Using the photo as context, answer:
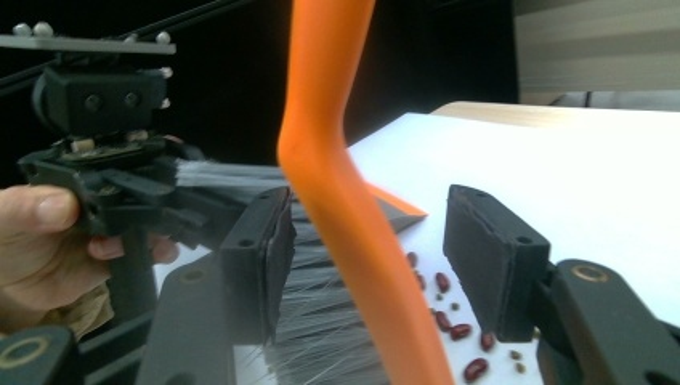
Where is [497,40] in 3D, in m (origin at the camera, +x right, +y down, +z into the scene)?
(0.533, -0.508, 1.166)

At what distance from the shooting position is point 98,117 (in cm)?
18.1

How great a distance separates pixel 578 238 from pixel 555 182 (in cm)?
8.0

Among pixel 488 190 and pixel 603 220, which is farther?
pixel 488 190

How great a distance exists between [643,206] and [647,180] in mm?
35

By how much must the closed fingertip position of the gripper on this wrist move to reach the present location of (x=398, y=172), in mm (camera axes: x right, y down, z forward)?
(67, -31, 336)

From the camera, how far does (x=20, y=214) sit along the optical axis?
15.3 cm

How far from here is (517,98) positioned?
1267 millimetres

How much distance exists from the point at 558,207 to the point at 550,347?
0.269 m

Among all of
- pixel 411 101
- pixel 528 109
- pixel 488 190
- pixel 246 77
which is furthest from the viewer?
pixel 411 101

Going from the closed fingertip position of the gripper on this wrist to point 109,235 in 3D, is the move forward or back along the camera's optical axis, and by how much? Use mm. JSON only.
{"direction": "forward", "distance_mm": 37}

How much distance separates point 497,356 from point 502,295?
0.167 metres

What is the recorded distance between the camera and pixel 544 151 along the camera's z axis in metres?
0.369

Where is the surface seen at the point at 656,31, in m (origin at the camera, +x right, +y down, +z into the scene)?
(0.987, -0.500, 1.081)

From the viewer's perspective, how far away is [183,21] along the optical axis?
0.737 metres

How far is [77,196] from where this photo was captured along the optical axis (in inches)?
6.35

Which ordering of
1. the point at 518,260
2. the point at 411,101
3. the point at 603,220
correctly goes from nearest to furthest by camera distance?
1. the point at 518,260
2. the point at 603,220
3. the point at 411,101

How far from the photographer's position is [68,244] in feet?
0.620

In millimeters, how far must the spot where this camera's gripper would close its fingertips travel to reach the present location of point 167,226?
93

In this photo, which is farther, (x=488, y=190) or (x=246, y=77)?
(x=246, y=77)

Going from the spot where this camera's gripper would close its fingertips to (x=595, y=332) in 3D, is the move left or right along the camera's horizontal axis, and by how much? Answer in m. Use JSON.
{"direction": "right", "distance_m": 0.028}

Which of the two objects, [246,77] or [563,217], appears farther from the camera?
[246,77]

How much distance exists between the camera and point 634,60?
1163 millimetres

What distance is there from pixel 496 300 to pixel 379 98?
3.180 feet

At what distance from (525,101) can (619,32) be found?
426mm

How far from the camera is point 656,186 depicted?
27.1 centimetres

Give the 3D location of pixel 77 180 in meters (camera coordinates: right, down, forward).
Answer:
(-0.119, -0.005, 0.157)
